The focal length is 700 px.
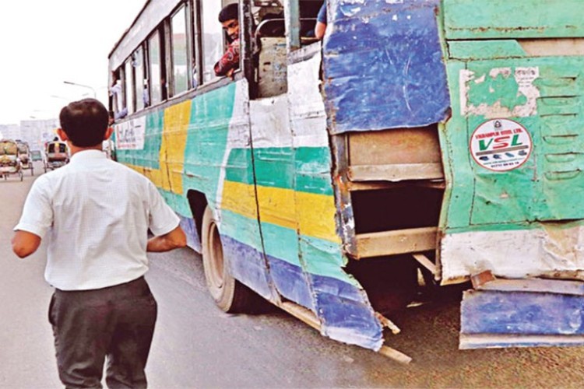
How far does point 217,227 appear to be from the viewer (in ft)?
19.4

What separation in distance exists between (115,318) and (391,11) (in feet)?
6.45

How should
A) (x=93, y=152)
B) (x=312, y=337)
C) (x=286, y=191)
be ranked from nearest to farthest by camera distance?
(x=93, y=152) → (x=286, y=191) → (x=312, y=337)

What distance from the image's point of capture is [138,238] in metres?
2.97

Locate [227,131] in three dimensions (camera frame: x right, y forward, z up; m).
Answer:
(-0.48, 5.24, 0.47)

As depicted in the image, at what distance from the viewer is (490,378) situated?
443 centimetres

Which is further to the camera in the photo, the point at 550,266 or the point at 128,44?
the point at 128,44

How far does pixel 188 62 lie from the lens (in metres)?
6.48

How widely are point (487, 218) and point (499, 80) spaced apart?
68cm

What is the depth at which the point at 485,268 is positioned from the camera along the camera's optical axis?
3541mm

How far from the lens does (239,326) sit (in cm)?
577

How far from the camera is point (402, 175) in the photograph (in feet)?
11.5

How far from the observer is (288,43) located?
13.1ft

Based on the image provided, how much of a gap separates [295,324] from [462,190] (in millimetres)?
2676

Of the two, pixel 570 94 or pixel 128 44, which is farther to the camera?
pixel 128 44

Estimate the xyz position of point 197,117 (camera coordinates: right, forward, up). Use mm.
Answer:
(-825, 6125, 668)

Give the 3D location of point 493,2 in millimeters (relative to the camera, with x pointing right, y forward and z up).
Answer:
(994, 3471, 948)

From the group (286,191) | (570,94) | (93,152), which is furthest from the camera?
(286,191)

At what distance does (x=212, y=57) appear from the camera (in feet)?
19.0

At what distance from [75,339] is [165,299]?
3.96 metres

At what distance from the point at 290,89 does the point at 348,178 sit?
0.72 metres

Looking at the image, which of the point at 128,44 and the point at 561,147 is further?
the point at 128,44

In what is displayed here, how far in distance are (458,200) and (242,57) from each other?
2017 mm
